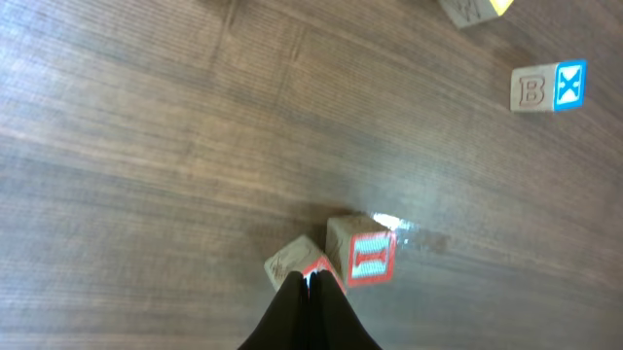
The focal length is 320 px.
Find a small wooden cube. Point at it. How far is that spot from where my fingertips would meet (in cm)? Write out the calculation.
Where the fingertips would meet: pixel (309, 287), depth ~ 9.5 cm
Small wooden cube: pixel (548, 86), depth ~ 20.5 cm
Ahead = object depth - fingertip depth = 20.5 - 9.5 = 11.0 cm
Right of the fingertips ~ 15.6 cm
Down from the fingertips ~ -9.3 cm
Straight-line distance = sqrt(ahead**2 + right**2 + down**2) = sqrt(11.0**2 + 15.6**2 + (-9.3)**2) = 21.2 cm
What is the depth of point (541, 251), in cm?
28.0
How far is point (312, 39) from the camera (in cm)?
17.2
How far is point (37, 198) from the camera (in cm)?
13.9
